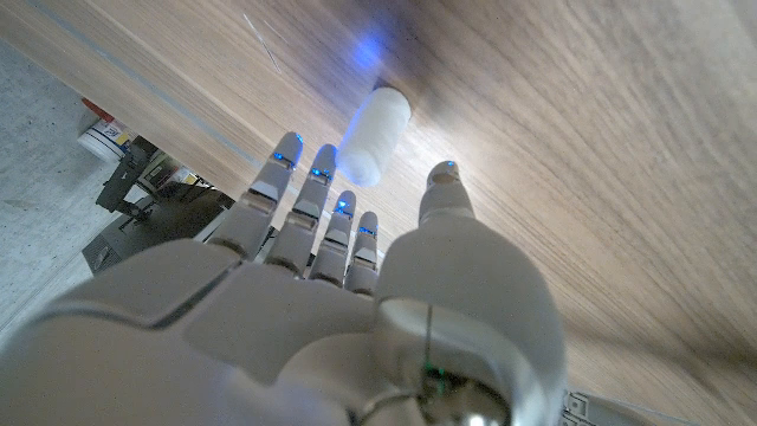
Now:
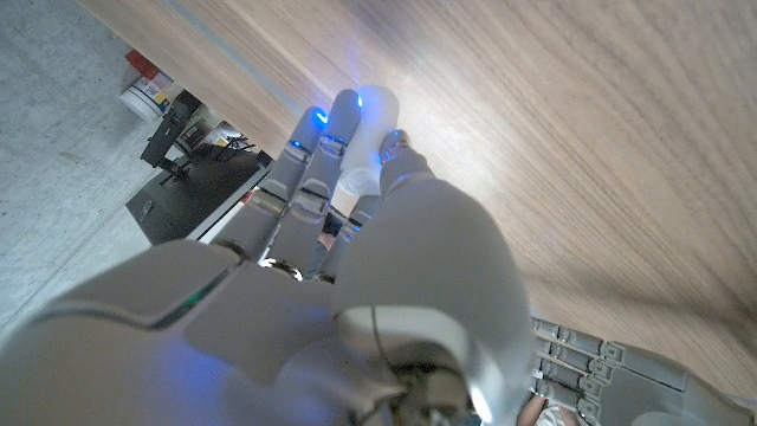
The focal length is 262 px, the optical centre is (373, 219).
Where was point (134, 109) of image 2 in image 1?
[93, 151]
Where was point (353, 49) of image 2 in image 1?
[286, 107]
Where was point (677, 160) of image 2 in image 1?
[596, 216]
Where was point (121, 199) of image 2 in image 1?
[78, 244]
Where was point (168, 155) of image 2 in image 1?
[128, 198]
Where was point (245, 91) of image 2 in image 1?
[196, 139]
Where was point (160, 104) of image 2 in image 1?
[121, 145]
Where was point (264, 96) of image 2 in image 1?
[214, 144]
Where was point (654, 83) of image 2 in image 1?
[560, 149]
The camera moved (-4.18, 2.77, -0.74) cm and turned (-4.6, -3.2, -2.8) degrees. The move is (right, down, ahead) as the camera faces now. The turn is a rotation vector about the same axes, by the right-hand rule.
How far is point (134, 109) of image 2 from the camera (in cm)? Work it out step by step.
Same point in image 1: (93, 151)
Lens distortion: small, but non-square pixels can throw off triangulation
Estimated depth ≈ 88.5 cm
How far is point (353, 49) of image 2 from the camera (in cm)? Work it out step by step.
Same point in image 1: (286, 107)
Lens distortion: small, but non-square pixels can throw off triangulation
Estimated depth ≈ 23.7 cm
